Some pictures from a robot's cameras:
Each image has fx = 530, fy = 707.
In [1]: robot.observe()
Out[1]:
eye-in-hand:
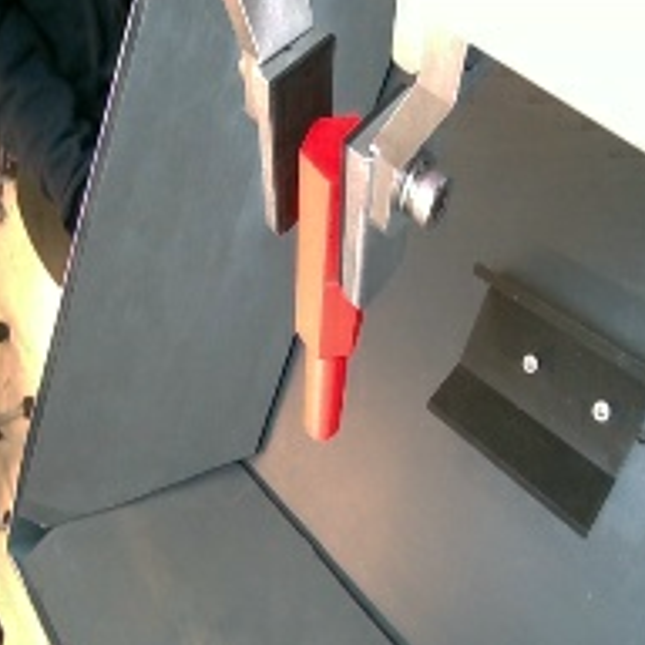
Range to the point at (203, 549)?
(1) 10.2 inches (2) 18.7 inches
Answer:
2
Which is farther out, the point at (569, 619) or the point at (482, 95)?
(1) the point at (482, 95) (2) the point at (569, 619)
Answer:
1
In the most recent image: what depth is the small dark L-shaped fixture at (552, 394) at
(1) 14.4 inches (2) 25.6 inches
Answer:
1
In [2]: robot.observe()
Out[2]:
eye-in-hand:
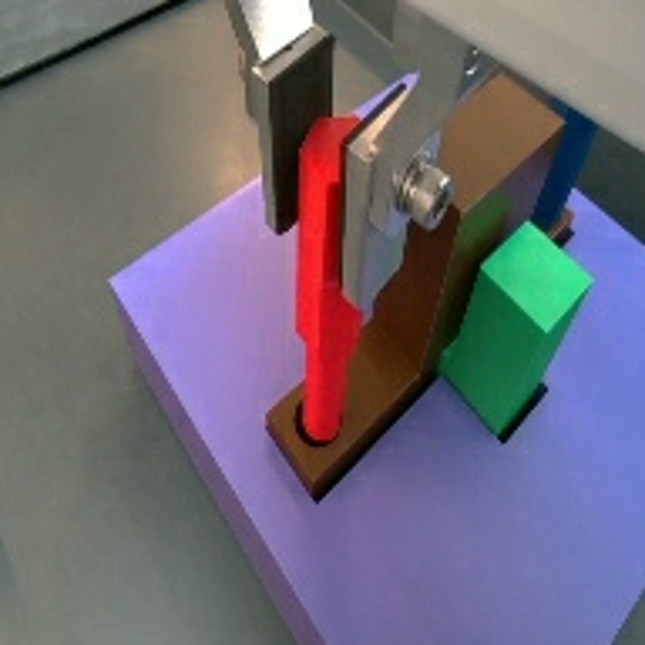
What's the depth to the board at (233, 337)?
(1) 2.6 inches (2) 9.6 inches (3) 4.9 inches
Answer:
2
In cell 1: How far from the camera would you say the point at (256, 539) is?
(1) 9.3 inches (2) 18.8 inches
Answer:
2
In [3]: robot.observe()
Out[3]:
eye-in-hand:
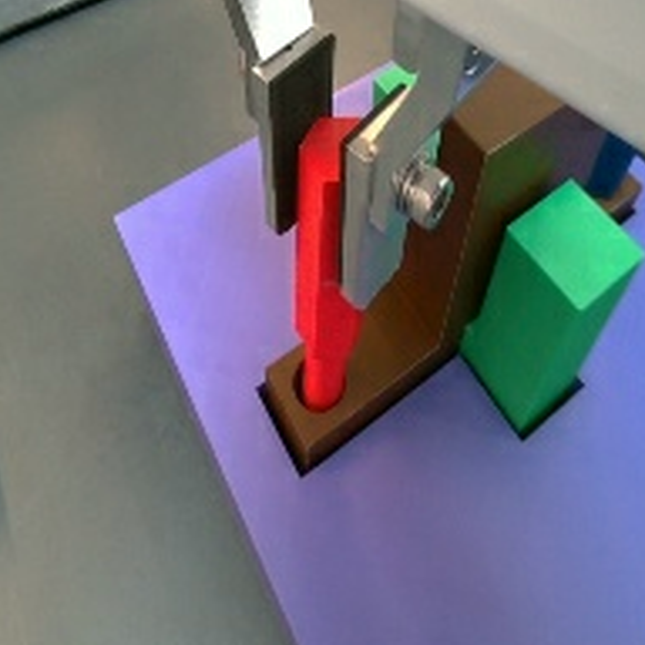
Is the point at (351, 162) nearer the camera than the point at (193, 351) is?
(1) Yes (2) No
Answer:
1
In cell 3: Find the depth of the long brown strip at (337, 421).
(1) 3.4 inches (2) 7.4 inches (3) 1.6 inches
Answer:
2
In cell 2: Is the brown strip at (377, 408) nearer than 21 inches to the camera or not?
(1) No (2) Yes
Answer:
2
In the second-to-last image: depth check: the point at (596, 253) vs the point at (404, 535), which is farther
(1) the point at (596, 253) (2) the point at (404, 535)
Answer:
1
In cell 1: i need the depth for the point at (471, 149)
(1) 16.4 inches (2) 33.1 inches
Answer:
1
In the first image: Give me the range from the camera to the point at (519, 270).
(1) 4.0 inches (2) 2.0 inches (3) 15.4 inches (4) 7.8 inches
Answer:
3
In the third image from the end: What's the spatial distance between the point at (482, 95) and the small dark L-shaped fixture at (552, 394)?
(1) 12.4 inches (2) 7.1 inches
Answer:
2
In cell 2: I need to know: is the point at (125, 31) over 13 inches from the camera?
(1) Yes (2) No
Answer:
1
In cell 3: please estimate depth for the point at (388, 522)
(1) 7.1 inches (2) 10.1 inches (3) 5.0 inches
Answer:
1
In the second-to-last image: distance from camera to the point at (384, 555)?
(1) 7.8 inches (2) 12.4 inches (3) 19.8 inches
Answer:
1
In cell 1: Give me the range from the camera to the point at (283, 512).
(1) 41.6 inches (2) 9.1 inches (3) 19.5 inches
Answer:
3
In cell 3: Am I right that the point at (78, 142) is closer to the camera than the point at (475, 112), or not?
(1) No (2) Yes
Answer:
1
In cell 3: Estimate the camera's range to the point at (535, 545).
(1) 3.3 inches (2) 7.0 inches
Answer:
2
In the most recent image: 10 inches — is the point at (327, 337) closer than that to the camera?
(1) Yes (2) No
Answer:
1
